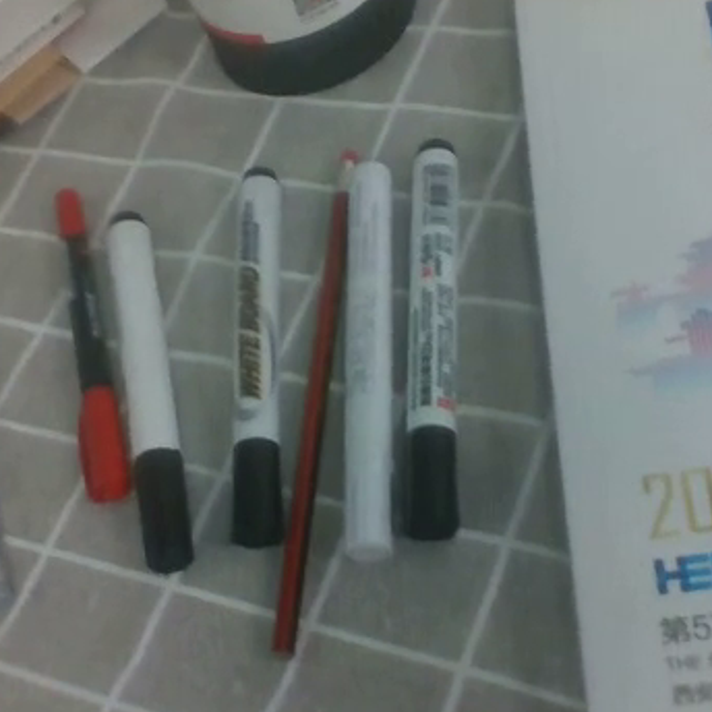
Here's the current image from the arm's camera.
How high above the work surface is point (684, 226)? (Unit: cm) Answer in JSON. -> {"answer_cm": 1.5}
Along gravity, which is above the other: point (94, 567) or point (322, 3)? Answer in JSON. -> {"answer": "point (322, 3)"}
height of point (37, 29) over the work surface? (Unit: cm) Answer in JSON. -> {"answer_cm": 2.3}
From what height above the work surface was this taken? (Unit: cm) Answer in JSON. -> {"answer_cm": 32.4}
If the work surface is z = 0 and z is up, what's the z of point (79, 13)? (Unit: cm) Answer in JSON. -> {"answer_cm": 1.6}
